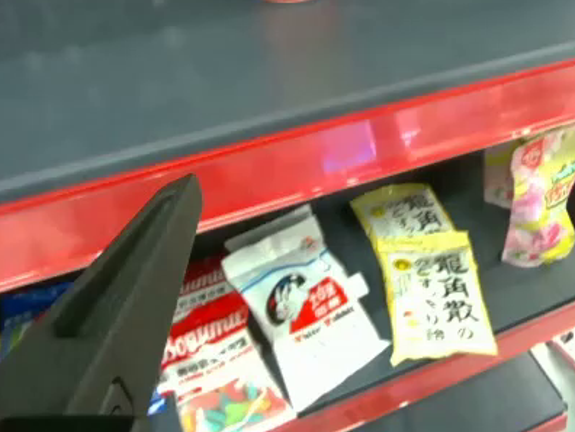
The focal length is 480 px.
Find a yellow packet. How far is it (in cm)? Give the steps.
Pixel: (426, 280)
Endpoints: (388, 303), (481, 291)
Apparent size = √((481 - 388)² + (303 - 291)²) = 94 px
Actual size ≈ 12.8 cm
Depth = focal length · actual size / apparent size = 480 · 12.8 / 94 = 65.4 cm
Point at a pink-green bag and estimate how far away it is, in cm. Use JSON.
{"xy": [542, 192], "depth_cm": 60.8}
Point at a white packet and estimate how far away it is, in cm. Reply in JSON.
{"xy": [302, 309], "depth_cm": 60.5}
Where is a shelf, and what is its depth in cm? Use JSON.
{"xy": [368, 134], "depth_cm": 25.8}
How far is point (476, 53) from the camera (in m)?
0.29
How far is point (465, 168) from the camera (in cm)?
81.7
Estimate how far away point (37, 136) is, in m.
0.25
